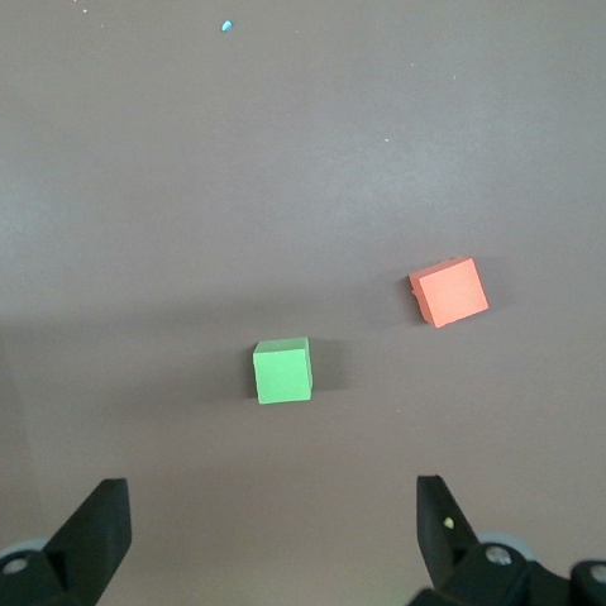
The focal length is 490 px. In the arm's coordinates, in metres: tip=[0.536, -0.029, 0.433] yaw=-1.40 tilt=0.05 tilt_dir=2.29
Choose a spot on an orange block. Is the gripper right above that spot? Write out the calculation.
Orange block: at (448, 290)
Where the gripper would land: (310, 303)
Error right in the picture ≈ 0.152 m
Error up in the picture ≈ 0.022 m
Picture right, in the arm's axes = (cos(yaw), sin(yaw)) = (cos(-1.40), sin(-1.40)) = (0.170, -0.985)
Picture up, in the arm's axes = (-sin(yaw), cos(yaw)) = (0.985, 0.170)
Move = error right × picture right + error up × picture up = 0.152 × (0.170, -0.985) + 0.022 × (0.985, 0.170) = (0.048, -0.146) m
Goal = tip + move = (0.536, -0.029) + (0.048, -0.146) = (0.584, -0.175) m
Distance to move = √(0.048² + (-0.146)²) = 0.154 m
Lined up (within 0.02 m)? 0.154 ≥ 0.02, so no
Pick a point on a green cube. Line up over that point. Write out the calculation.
Green cube: at (282, 366)
Where the gripper would land: (310, 303)
Error right in the picture ≈ -0.030 m
Error up in the picture ≈ -0.062 m
Picture right, in the arm's axes = (cos(yaw), sin(yaw)) = (cos(-1.40), sin(-1.40)) = (0.170, -0.985)
Picture up, in the arm's axes = (-sin(yaw), cos(yaw)) = (0.985, 0.170)
Move = error right × picture right + error up × picture up = -0.030 × (0.170, -0.985) + (-0.062) × (0.985, 0.170) = (-0.066, 0.019) m
Goal = tip + move = (0.536, -0.029) + (-0.066, 0.019) = (0.470, -0.010) m
Distance to move = √((-0.066)² + 0.019²) = 0.069 m
Lined up before moving (within 0.02 m)? 0.069 ≥ 0.02, so no
